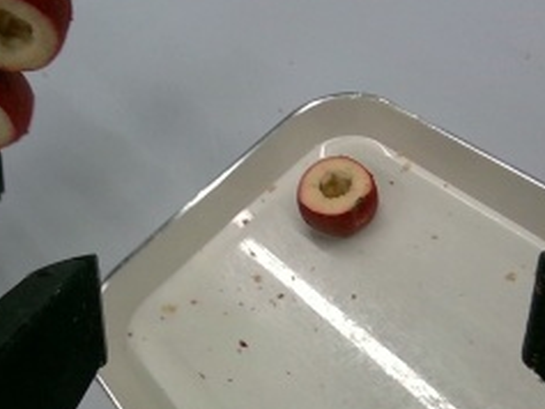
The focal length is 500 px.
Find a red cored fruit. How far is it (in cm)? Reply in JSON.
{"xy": [339, 189], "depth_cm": 18.5}
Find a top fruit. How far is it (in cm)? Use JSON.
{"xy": [3, 3], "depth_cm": 12.5}
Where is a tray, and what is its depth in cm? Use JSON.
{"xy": [318, 382], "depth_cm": 16.5}
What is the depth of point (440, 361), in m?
0.158
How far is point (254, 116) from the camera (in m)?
0.240
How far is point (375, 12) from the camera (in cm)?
25.6
